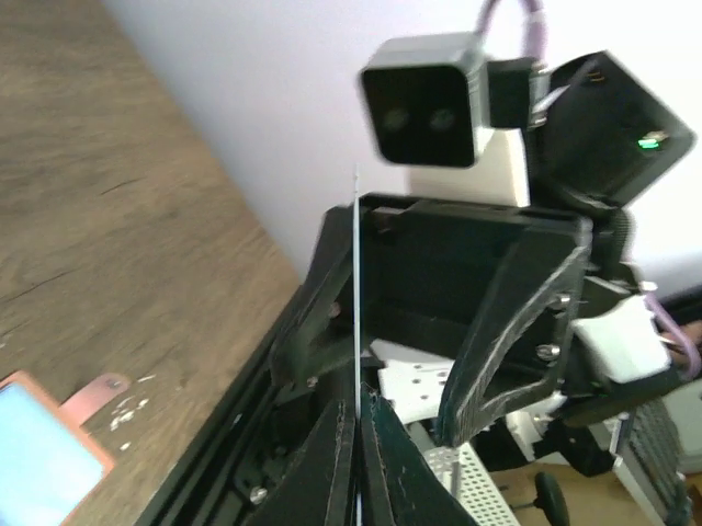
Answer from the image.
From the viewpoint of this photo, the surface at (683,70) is 51 centimetres away.
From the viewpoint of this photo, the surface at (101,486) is 33 centimetres away.
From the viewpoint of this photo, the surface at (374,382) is 45 centimetres away.
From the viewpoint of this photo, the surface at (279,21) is 61 centimetres away.
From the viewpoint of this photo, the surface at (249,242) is 65 centimetres away.
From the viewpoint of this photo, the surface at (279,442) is 49 centimetres away.
